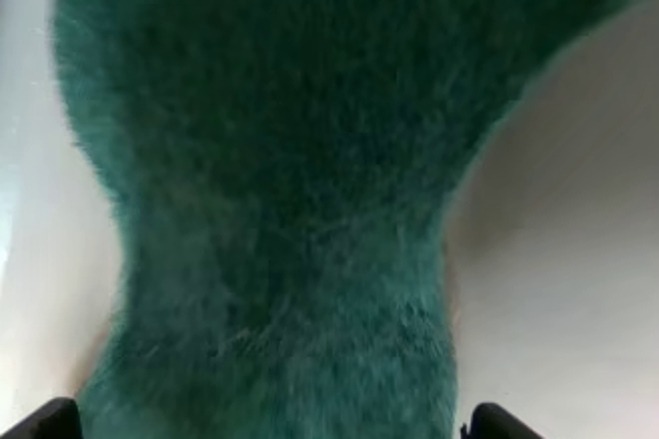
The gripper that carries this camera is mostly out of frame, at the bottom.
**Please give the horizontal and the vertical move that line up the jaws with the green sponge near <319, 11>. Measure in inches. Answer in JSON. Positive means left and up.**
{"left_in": 0, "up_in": 2}

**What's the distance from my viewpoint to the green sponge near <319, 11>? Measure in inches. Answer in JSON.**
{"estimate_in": 3}

